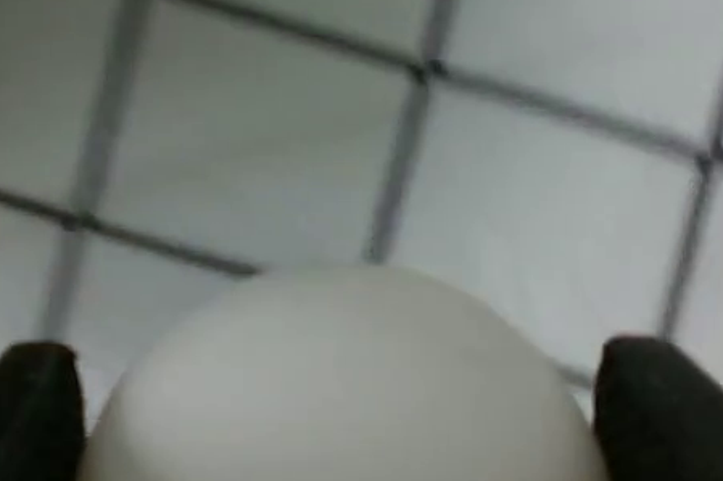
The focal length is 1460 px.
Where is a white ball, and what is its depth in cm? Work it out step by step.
Pixel: (345, 475)
Edges: (87, 447), (596, 447)
Span in pixels = 596 − 87 = 509 px
Physical span ≈ 3.6 cm
Depth = focal length × physical span ÷ span in pixels = 1460 × 3.6 ÷ 509 = 10.3 cm
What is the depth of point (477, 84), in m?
0.235
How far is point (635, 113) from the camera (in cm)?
23.5
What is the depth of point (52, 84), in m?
0.236
